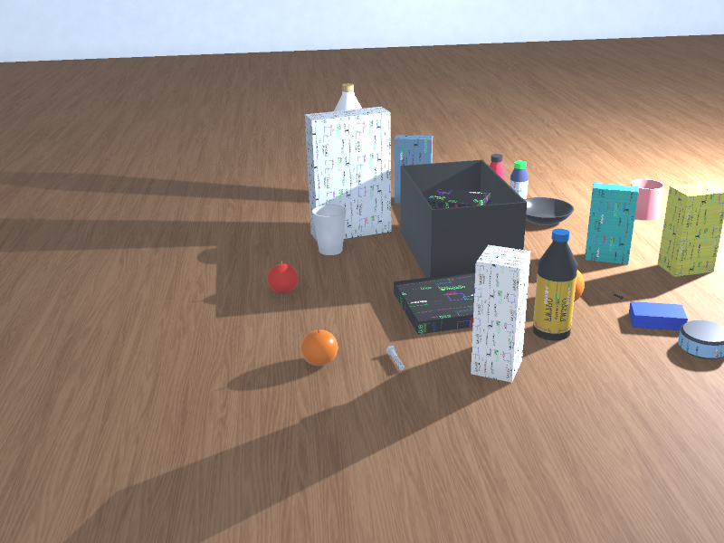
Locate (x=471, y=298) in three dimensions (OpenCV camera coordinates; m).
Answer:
(0.213, 0.052, 1.511)

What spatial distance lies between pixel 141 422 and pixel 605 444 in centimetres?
71.0

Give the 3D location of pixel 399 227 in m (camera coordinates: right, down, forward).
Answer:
(0.093, -0.109, 1.923)

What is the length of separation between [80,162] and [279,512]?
1.78 meters

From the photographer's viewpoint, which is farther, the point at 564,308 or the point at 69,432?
the point at 564,308

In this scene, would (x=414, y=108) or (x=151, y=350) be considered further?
(x=414, y=108)

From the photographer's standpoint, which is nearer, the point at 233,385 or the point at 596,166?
the point at 233,385

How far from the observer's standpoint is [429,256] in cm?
161.0

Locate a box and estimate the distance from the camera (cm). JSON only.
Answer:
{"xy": [351, 167], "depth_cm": 179.5}

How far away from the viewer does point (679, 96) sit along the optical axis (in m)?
3.12

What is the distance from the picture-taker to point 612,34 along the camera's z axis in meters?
4.44

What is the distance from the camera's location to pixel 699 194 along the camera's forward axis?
157.1 centimetres

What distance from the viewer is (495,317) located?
1.25m

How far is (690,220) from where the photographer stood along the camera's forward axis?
5.207 ft

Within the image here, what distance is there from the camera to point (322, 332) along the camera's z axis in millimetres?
1340

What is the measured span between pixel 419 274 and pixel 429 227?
0.437 feet

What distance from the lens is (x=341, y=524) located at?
1.01 m

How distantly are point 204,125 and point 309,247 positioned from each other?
124.1 centimetres

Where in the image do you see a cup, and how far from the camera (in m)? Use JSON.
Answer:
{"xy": [329, 228], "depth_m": 1.742}
